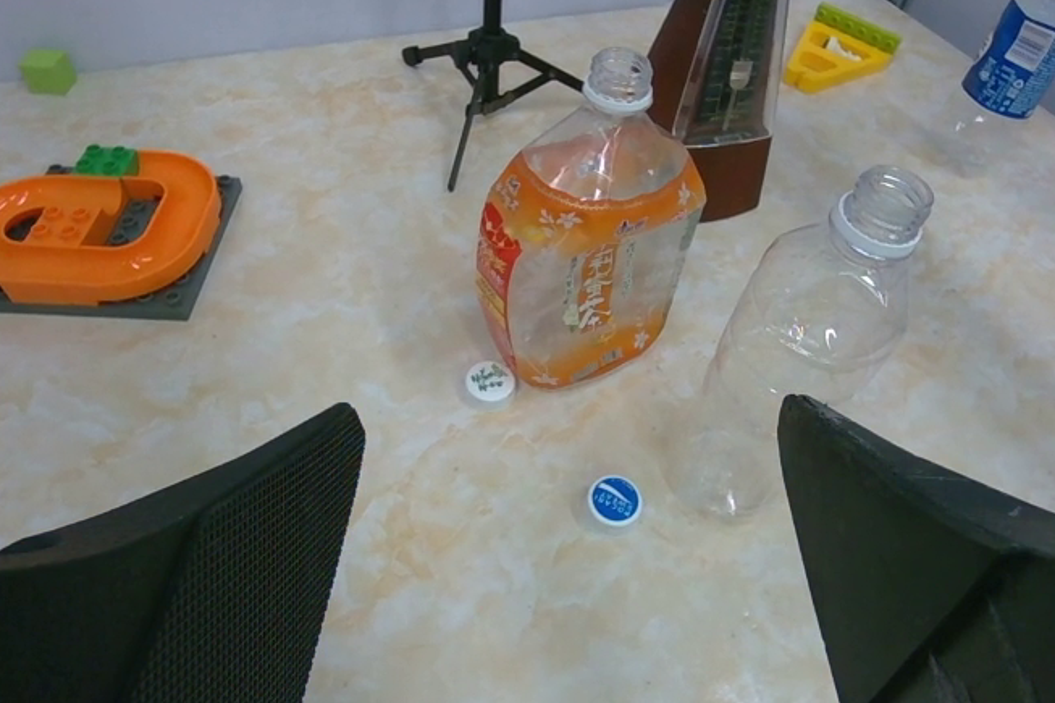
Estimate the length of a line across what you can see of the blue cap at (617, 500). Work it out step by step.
True size ≈ 2.7 cm
Opposite edges: (588, 500), (640, 500)
Size in pixels = 640 − 588 = 52 px
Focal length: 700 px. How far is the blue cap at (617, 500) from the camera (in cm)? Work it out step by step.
Depth = focal length × true size / size in pixels = 700 × 2.7 / 52 = 36.3 cm
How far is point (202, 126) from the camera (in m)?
0.548
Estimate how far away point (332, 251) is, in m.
0.477
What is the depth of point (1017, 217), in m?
0.596
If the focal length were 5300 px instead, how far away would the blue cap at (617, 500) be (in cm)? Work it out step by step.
Depth = focal length × true size / size in pixels = 5300 × 2.7 / 52 = 275.2 cm
